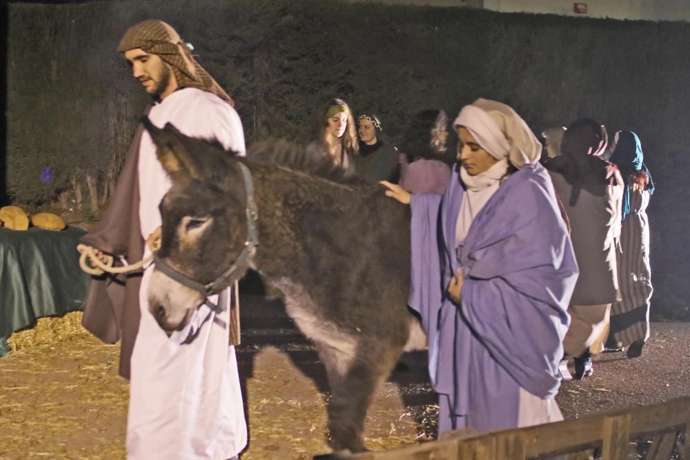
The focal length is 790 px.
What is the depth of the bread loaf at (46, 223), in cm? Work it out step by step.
Endpoints: (30, 220), (66, 224)
Physical span ≈ 34.7 cm
Span in pixels = √((66 - 30)² + (224 - 220)²) = 36 px
Distance = focal length × physical span / span in pixels = 790 × 34.7 / 36 = 761.5 cm
